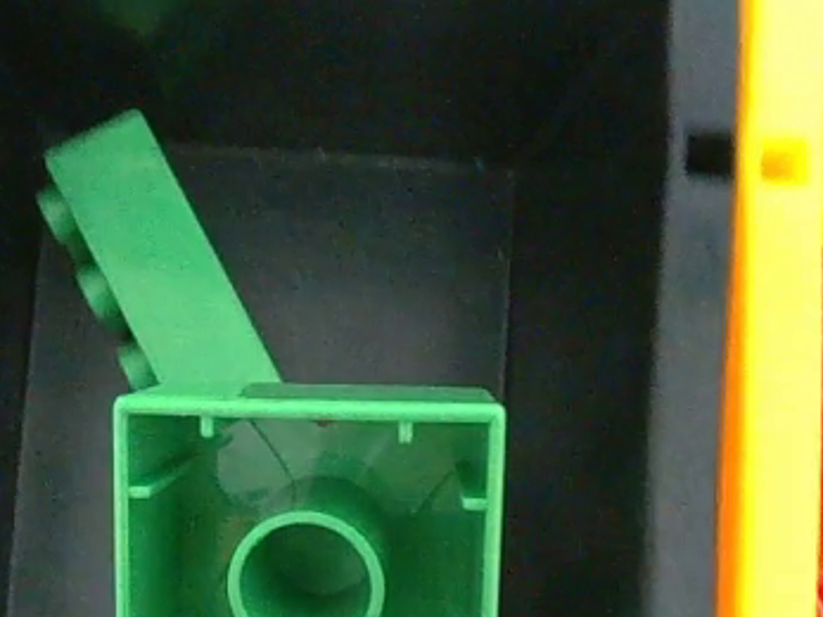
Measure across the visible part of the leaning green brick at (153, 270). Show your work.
Real size ≈ 2.3 cm
Edge pixels: (91, 303), (209, 242)
Apparent size = sqrt((209 - 91)^2 + (303 - 242)^2) = 133 px
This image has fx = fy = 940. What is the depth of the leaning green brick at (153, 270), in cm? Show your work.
Distance = focal length * real size / apparent size = 940 * 2.3 / 133 = 16.3 cm
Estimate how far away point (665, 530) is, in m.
0.115
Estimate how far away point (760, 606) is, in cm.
11.3
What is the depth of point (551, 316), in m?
0.163
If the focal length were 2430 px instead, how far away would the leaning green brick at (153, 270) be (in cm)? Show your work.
Distance = focal length * real size / apparent size = 2430 * 2.3 / 133 = 42.0 cm
